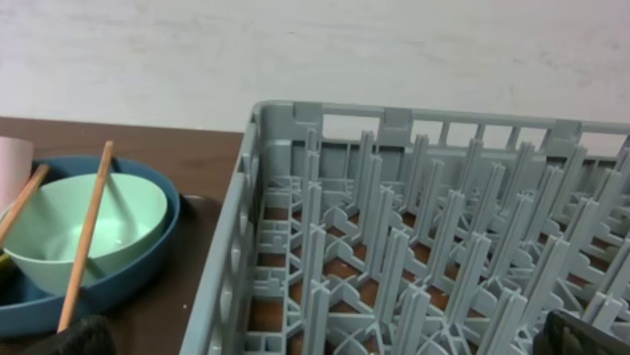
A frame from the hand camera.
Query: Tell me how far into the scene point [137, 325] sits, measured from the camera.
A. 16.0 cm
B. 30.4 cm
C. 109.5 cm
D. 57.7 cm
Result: B
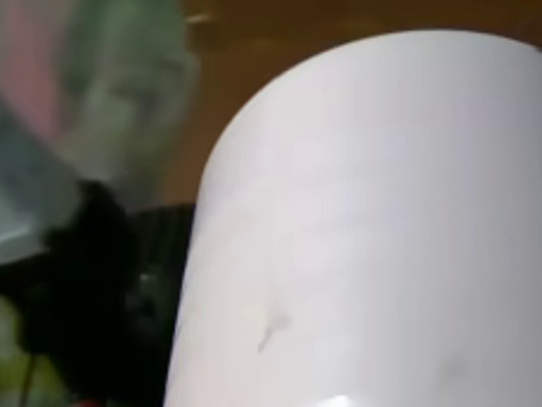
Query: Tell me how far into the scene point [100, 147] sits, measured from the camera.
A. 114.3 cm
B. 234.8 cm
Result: A
